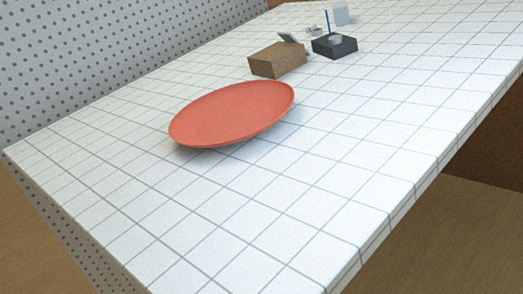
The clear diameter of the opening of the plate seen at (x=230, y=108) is 0.23 meters.
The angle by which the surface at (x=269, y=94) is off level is 25 deg.
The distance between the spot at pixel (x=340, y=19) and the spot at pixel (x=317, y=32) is 0.07 meters.
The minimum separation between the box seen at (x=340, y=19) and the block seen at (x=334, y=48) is 0.12 meters.
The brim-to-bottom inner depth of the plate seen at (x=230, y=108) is 0.03 meters.
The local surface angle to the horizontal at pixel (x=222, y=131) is 0 deg.
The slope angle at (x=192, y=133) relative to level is 21 deg.
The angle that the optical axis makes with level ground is 30 deg.
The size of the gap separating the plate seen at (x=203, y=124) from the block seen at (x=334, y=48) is 0.16 meters.
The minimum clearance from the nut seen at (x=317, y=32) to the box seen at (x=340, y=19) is 0.04 meters.
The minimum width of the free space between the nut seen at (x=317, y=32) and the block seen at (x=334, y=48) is 0.09 meters.
